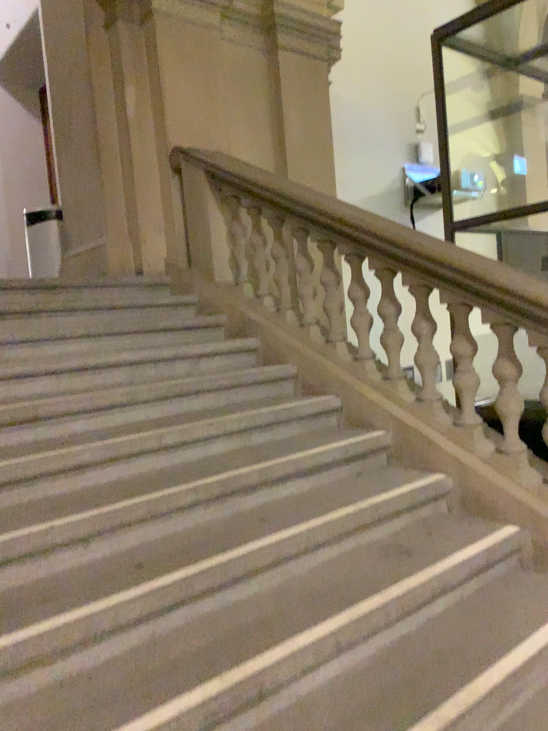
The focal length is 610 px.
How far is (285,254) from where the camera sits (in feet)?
11.5

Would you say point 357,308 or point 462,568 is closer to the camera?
point 462,568

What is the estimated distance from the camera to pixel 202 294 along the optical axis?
12.9 feet

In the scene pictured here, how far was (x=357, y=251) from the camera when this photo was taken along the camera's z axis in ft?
9.94

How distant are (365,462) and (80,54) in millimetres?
3598

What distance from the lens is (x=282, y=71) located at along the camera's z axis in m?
4.81

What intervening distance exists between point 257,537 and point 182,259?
8.34 feet

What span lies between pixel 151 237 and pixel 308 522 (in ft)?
9.03

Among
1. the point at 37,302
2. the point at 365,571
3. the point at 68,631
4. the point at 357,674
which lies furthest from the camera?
the point at 37,302

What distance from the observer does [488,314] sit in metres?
2.50

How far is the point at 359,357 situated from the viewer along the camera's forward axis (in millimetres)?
3150

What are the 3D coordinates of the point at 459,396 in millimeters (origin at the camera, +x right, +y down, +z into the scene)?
(829, 175, 2693)

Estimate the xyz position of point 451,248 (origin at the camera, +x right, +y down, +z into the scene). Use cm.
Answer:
(77, -47, 262)

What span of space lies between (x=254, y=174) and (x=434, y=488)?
6.80ft

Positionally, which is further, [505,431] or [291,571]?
[505,431]

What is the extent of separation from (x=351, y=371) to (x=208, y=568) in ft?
4.83

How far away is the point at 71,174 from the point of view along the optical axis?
462 centimetres

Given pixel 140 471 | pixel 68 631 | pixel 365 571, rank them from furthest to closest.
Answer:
pixel 140 471 > pixel 365 571 > pixel 68 631

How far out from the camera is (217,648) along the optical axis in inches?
63.0

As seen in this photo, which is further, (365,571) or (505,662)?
(365,571)

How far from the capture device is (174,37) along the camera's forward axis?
4.15 metres

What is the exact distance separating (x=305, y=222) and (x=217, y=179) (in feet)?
2.66

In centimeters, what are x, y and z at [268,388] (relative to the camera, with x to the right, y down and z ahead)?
(-2, 16, 308)
